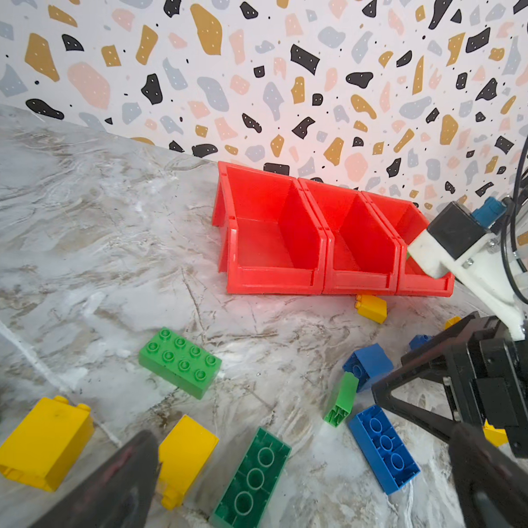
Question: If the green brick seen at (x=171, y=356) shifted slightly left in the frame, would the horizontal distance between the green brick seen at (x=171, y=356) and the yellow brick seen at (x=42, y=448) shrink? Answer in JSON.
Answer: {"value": "yes"}

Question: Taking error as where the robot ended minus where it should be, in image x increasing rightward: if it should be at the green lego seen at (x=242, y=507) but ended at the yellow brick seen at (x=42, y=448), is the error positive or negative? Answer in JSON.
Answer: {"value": "negative"}

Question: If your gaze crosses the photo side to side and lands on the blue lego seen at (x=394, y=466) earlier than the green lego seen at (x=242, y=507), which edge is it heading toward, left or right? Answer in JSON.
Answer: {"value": "left"}

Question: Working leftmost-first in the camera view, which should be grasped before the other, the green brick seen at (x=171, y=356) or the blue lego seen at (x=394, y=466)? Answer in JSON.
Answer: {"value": "the green brick"}

